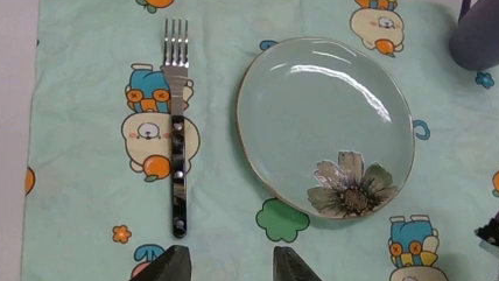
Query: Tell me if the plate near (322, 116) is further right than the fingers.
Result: Yes
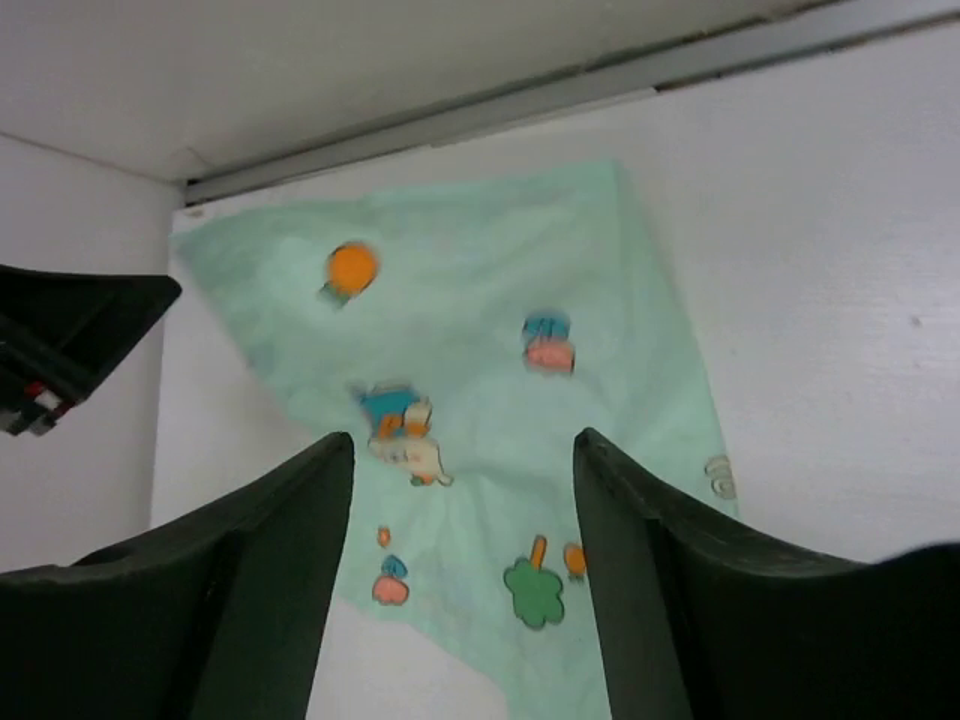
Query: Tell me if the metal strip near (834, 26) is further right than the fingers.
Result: Yes
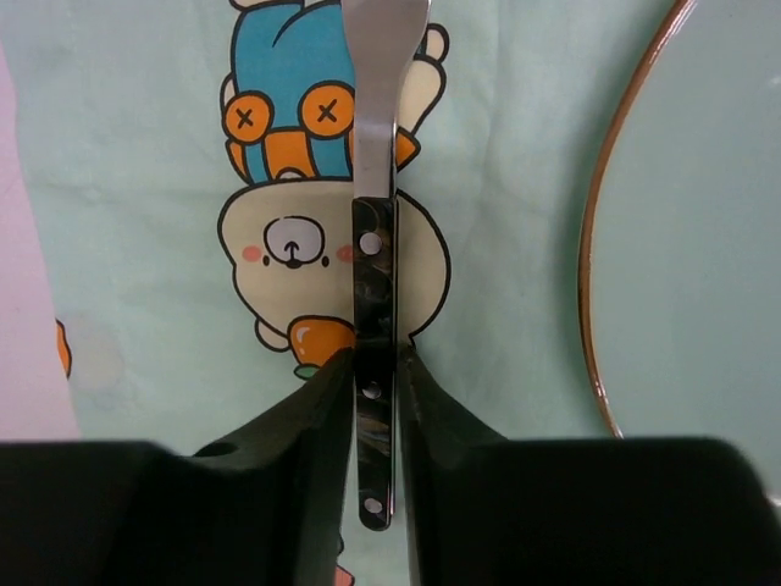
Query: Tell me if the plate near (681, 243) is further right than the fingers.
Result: Yes
